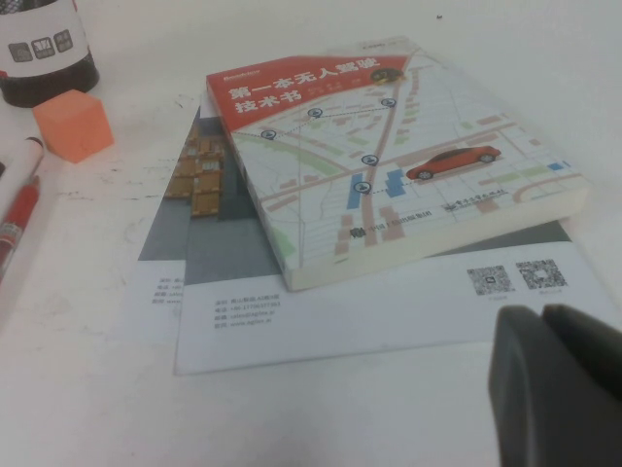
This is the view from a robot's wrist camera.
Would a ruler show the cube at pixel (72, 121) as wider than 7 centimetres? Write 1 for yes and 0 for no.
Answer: 0
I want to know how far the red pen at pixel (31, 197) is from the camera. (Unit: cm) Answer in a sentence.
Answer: In this image, the depth of the red pen at pixel (31, 197) is roughly 39.1 centimetres.
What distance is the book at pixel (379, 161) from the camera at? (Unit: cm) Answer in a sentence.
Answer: Relative to the camera, the book at pixel (379, 161) sits at a depth of 38.2 centimetres.
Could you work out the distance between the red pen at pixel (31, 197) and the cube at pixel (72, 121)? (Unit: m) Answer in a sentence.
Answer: The estimated distance from the cube at pixel (72, 121) to the red pen at pixel (31, 197) is 0.063 metres.
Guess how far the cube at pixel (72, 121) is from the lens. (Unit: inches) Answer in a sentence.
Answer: Along the camera's viewing axis, the cube at pixel (72, 121) is 16.4 inches out.
